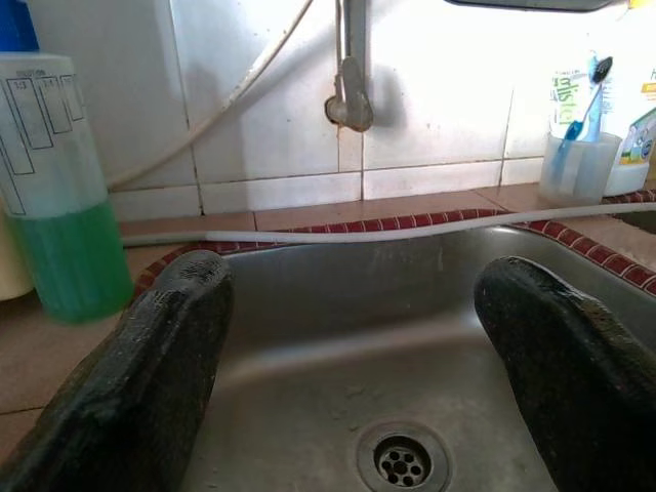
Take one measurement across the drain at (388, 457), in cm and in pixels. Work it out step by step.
Physical size ≈ 8.1 cm
Edges: (357, 457), (446, 457)
Apparent size = 446 − 357 = 89 px
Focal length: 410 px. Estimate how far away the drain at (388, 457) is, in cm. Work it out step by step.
Distance from the camera = focal length × physical size ÷ apparent size = 410 × 8.1 ÷ 89 = 37.3 cm
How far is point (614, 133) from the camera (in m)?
0.472
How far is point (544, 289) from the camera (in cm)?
7.8
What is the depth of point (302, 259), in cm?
41.6
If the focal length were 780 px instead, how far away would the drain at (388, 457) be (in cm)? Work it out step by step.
Distance from the camera = focal length × physical size ÷ apparent size = 780 × 8.1 ÷ 89 = 71.0 cm
